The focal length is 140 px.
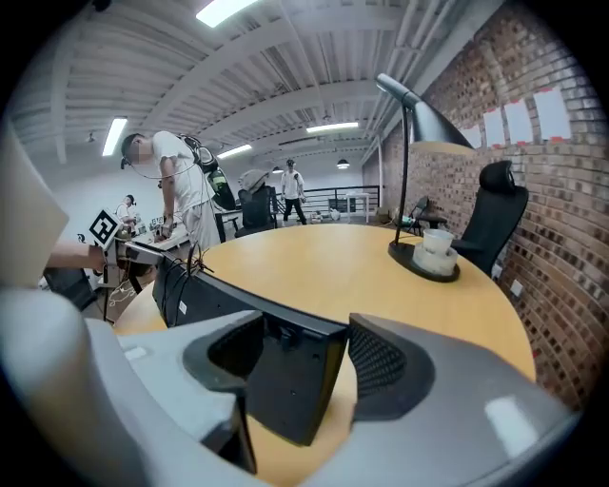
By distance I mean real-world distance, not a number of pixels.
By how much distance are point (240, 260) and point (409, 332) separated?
19.04 inches

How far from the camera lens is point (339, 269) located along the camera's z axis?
352 mm

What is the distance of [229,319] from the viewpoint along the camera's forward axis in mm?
82

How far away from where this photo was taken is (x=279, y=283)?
319 millimetres

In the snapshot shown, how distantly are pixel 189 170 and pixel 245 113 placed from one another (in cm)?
272.6

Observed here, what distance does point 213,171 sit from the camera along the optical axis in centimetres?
104.3

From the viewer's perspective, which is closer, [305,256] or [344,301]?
[344,301]

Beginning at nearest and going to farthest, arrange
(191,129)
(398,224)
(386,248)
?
(398,224)
(386,248)
(191,129)

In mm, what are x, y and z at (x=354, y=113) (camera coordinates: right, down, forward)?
(1278, -3416, 2948)

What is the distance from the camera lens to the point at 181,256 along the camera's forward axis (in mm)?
2724

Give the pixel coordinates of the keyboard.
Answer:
(286, 381)

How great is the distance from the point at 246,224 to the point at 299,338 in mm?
2171

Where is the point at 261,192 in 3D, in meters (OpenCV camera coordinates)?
(-0.661, -0.729, 1.994)

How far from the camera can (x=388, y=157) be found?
3333 mm

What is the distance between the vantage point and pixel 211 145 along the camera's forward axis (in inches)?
129.04

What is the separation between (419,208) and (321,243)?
2.240 meters

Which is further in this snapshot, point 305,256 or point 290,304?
point 305,256

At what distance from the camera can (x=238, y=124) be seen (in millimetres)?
2571
